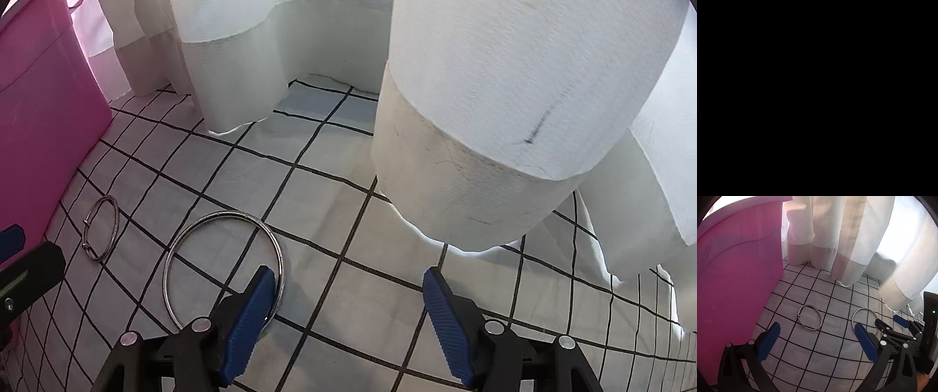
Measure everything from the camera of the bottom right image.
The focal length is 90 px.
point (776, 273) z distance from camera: 18.2 centimetres.
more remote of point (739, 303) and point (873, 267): Point (873, 267).
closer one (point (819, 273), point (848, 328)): Point (848, 328).
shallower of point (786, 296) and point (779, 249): Point (779, 249).
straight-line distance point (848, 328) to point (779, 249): 20.7 centimetres.
